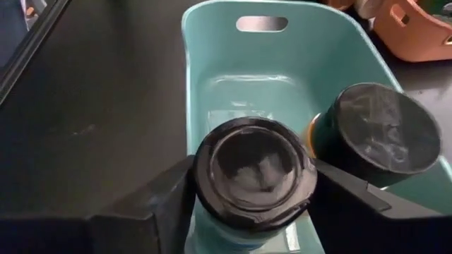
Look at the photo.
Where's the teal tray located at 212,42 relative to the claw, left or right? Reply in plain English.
In the photo, the teal tray located at 212,42 is found to the left of the gripper.

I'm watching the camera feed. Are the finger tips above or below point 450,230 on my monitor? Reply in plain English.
In the image, the finger tips are above point 450,230.

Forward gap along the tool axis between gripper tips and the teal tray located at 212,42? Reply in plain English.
Only counting the approach direction, the teal tray located at 212,42 is forward of the fingertip plane by 128 millimeters.

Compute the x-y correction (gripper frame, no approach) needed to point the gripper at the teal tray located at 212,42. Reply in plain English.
Aligning the claw with the teal tray located at 212,42 in the tool frame takes 22 millimeters left and 54 millimeters up.

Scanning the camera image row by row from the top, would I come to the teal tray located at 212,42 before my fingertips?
Yes.

